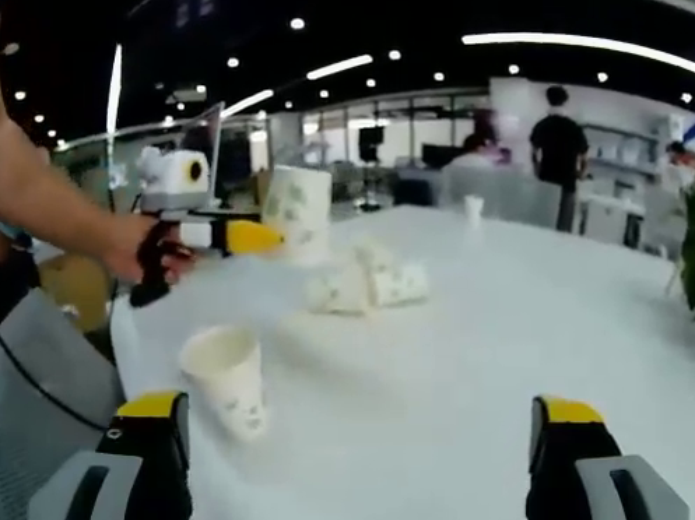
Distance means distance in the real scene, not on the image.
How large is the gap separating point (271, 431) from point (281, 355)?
0.399 feet

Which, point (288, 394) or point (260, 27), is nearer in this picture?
point (288, 394)

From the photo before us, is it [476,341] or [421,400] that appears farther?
[476,341]

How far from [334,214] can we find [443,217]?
12.494 ft

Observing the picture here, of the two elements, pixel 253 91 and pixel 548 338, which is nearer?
pixel 548 338

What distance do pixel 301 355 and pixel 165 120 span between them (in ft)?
20.86

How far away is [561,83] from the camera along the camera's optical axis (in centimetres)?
308.9

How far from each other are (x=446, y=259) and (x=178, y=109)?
639.1 cm

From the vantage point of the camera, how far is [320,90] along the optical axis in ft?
17.30

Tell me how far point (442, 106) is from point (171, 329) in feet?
18.30

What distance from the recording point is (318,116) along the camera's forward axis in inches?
207.16

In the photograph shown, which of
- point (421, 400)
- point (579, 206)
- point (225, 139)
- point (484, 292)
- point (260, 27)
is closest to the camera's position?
point (421, 400)

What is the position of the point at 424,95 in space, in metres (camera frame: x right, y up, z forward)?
(1.405, 3.077, 4.792)

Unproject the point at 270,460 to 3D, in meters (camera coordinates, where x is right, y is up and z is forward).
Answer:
(-0.069, -0.175, 0.210)

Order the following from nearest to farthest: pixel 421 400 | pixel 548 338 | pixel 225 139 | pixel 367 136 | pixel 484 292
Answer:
pixel 421 400 < pixel 548 338 < pixel 484 292 < pixel 367 136 < pixel 225 139

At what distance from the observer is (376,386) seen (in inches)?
11.81

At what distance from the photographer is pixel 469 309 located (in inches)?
17.34

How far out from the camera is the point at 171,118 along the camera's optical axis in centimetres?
474.6

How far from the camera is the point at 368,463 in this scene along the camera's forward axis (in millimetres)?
208

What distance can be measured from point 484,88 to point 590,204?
11.143 feet

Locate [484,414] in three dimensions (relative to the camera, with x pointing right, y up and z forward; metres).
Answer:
(0.136, -0.154, 0.244)

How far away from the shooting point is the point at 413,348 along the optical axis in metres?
0.36

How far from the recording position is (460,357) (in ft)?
1.10
